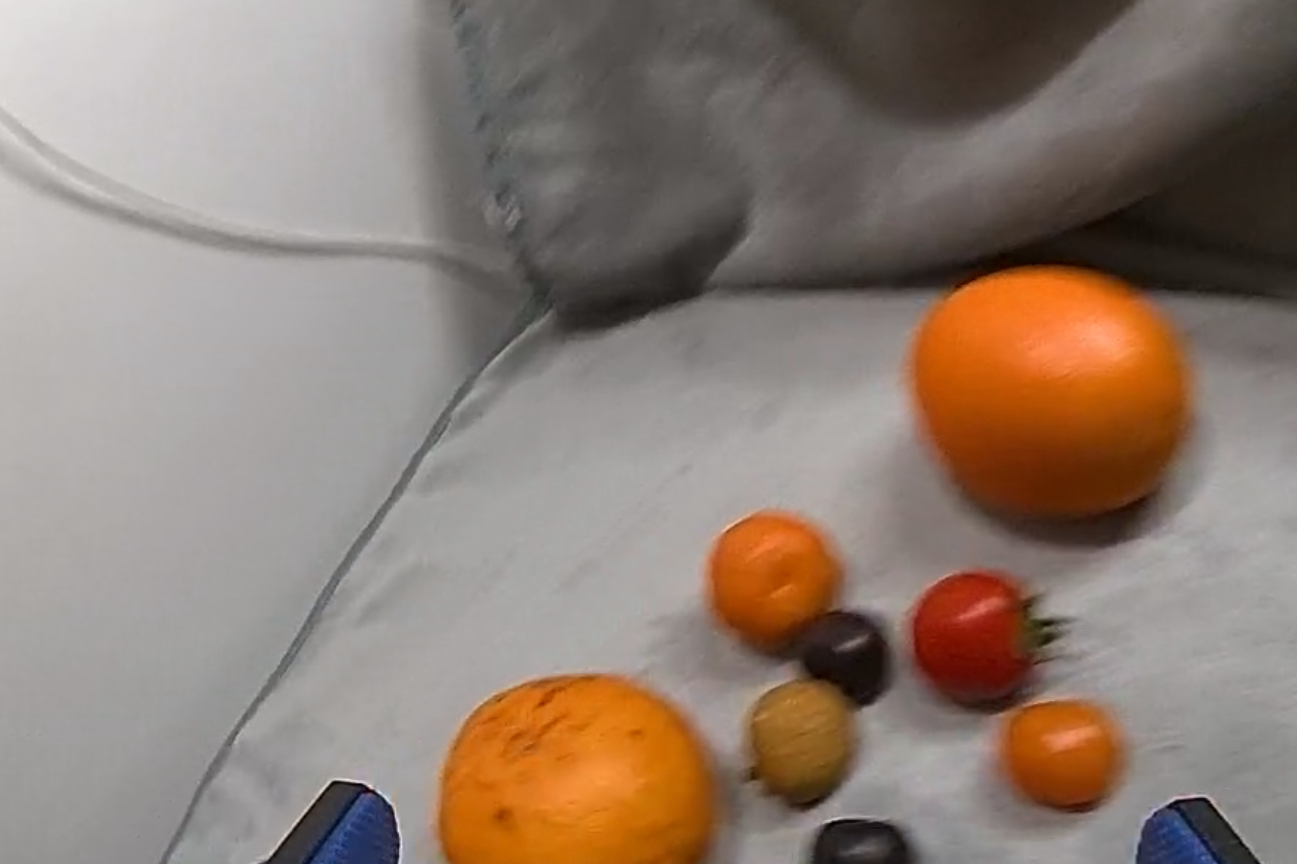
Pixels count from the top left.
> the red tomato near (972, 634) how wide
In m, please.
About 0.033 m across.
> Compute the depth of the red tomato near (972, 634) in camera coordinates. In m, please.
I'd say 0.207 m.
